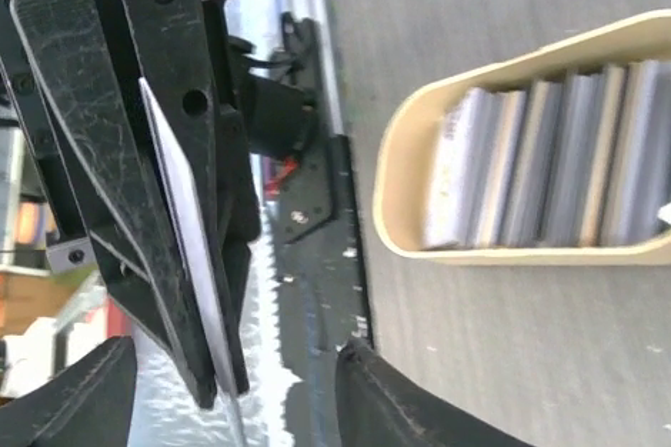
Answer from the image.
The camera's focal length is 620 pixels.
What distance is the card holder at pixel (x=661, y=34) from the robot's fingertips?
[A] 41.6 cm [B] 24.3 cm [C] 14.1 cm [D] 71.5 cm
[B]
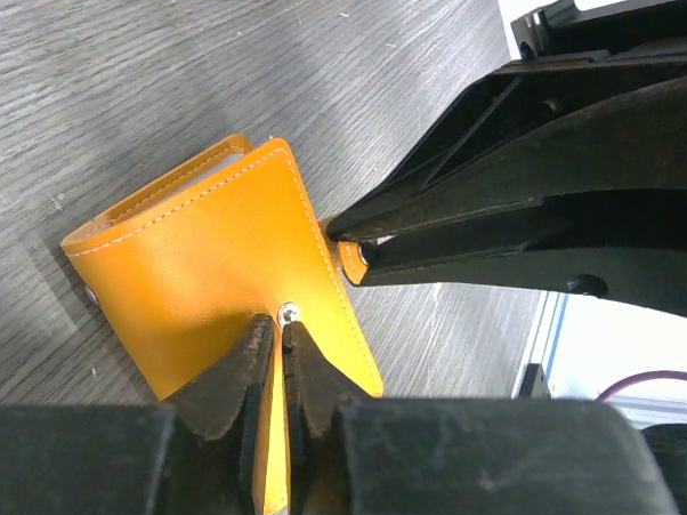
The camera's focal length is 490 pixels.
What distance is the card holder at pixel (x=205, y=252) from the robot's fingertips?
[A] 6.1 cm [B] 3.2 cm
[B]
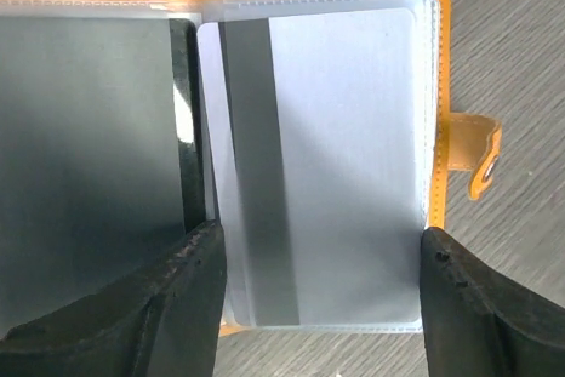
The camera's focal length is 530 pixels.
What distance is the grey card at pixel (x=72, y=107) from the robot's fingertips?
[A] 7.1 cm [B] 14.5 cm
[A]
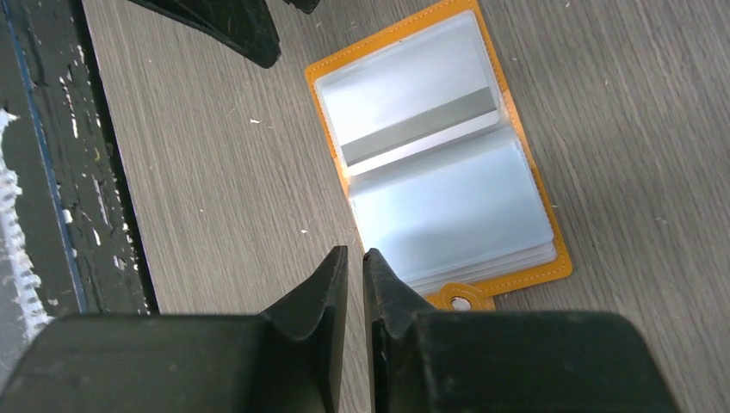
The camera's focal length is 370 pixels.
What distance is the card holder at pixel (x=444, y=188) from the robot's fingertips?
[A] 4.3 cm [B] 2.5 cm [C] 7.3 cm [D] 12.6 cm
[C]
